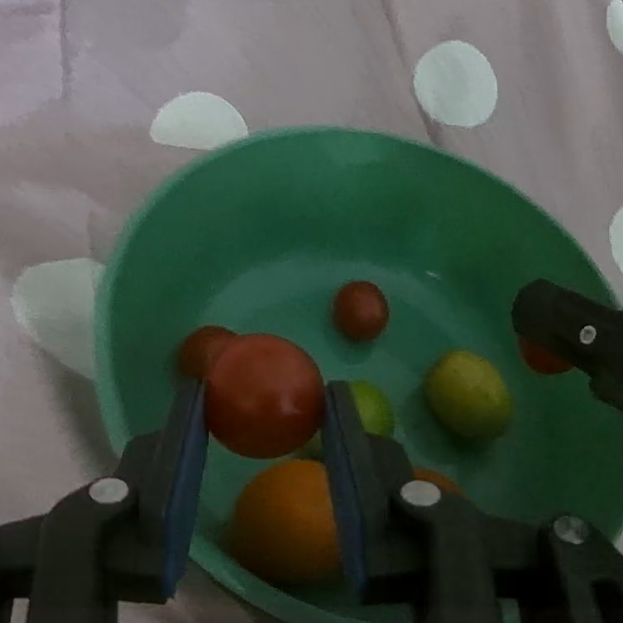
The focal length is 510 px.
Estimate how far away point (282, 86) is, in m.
0.362
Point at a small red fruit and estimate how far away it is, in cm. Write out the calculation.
Position in the image: (360, 309)
Edges: (360, 280), (360, 342)
Size in pixels = 342 - 280 = 62 px
True size: about 2.9 cm
Depth = focal length * true size / size in pixels = 510 * 2.9 / 62 = 23.9 cm
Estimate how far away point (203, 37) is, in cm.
34.5
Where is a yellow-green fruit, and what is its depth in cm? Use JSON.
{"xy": [467, 396], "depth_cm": 20.2}
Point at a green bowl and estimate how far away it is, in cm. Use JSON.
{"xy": [176, 217], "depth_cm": 18.9}
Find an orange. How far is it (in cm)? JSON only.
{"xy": [286, 522], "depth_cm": 14.9}
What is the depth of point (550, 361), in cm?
13.0
